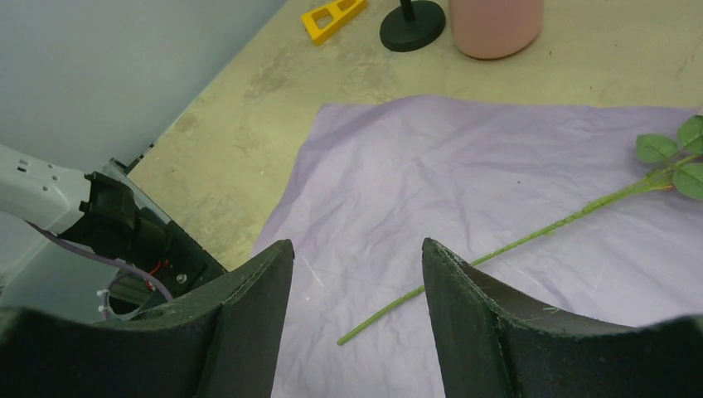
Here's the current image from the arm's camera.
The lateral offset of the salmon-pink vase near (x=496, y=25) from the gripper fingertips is 182 mm to the right.
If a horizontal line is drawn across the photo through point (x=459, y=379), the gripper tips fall above it.
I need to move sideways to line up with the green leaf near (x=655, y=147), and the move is 291 mm to the right.
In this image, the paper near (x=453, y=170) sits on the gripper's right.
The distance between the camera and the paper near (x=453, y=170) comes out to 448 mm.
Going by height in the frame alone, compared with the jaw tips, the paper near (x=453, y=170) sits higher.
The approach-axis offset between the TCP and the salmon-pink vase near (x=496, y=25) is 401 mm.
